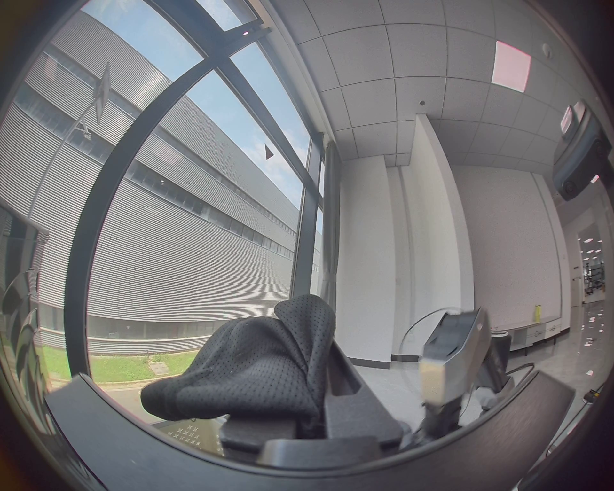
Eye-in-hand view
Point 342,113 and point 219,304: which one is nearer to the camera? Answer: point 219,304
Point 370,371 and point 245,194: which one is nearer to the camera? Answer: point 245,194
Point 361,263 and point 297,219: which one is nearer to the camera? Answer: point 297,219
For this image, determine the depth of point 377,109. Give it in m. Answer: 1.7 meters
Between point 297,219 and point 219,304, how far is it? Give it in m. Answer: 1.0 meters
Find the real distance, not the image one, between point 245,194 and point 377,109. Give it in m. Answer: 2.0 meters
